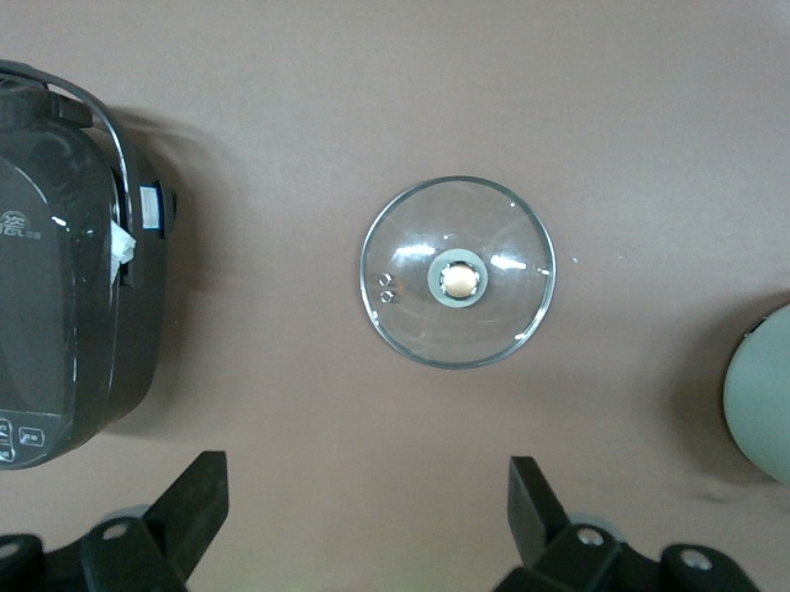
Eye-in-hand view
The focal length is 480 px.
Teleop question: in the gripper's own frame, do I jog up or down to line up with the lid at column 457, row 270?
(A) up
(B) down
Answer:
(A) up
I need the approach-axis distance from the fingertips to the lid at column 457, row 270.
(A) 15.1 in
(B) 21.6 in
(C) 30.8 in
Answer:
(A) 15.1 in
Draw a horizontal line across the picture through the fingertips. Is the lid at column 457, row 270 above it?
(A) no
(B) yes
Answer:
(B) yes
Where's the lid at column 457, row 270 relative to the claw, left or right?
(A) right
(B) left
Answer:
(A) right
